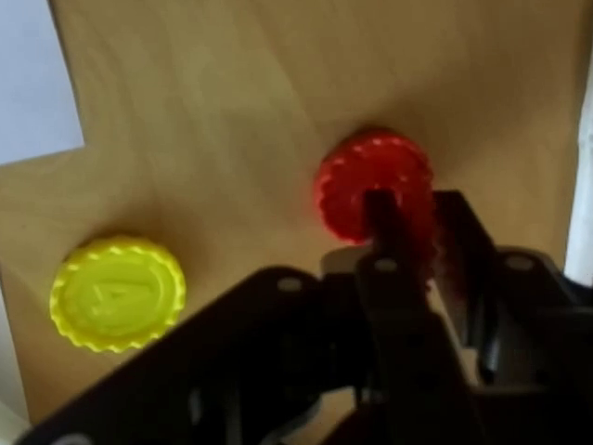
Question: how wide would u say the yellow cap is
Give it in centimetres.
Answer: About 3.1 cm across.

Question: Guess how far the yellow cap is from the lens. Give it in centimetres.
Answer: I'd estimate 16.4 cm.

